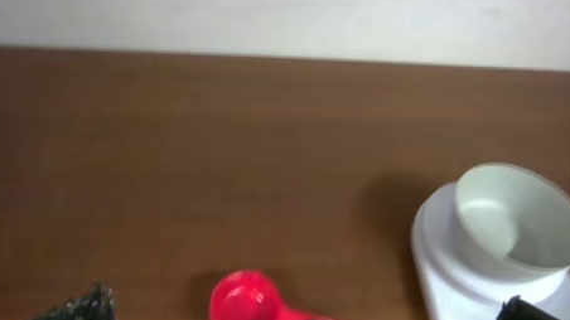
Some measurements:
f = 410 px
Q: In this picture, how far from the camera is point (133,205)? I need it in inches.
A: ~17.1 in
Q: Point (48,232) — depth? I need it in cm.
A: ~40.6 cm
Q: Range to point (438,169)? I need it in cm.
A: ~50.8 cm
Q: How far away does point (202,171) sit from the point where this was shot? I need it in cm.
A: ~47.6 cm
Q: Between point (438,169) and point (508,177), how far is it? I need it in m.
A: ~0.117 m
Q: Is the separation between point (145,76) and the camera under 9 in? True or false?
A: False
